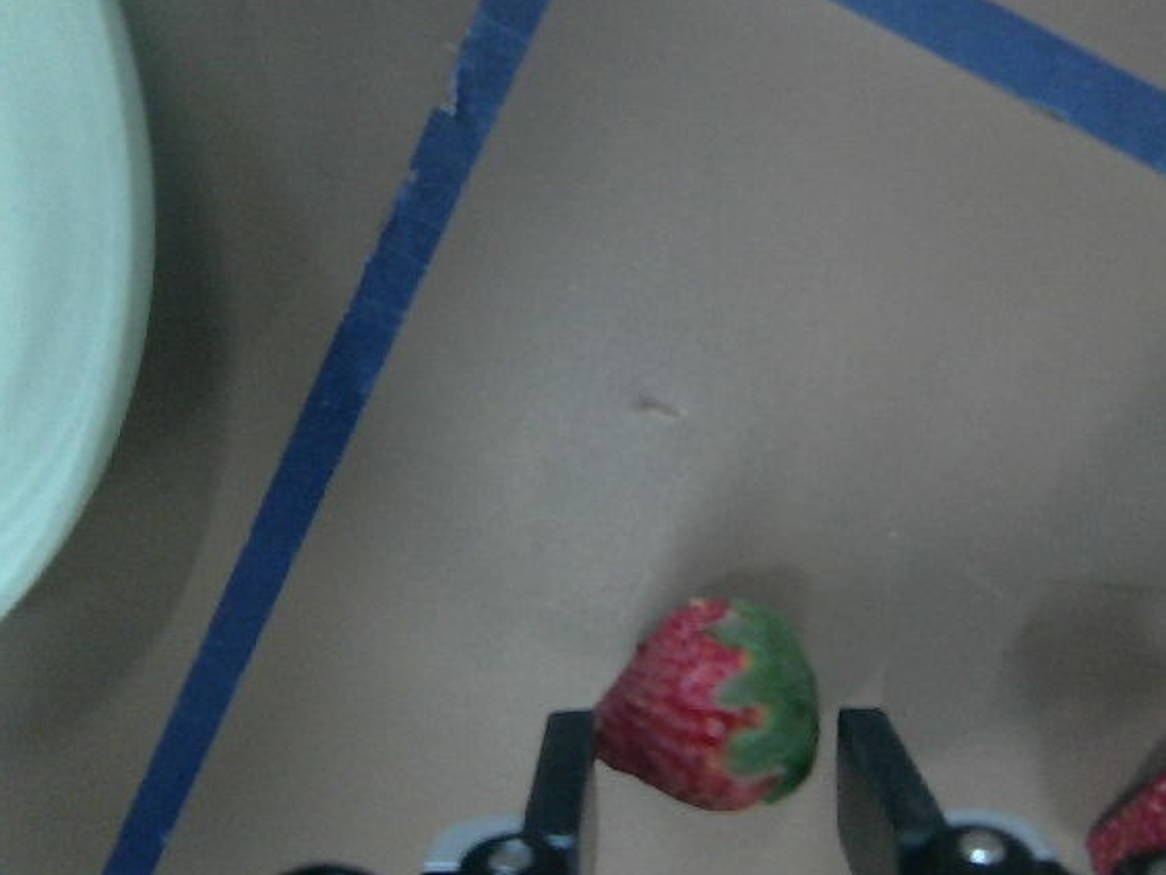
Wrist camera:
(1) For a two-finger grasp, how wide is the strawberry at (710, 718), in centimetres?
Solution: That'd be about 3.0 cm.
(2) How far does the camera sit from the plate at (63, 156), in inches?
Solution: Looks like 6.0 in.
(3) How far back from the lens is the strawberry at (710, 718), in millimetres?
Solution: The depth is 141 mm.
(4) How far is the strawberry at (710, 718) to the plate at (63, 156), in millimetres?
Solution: Roughly 134 mm in a straight line.
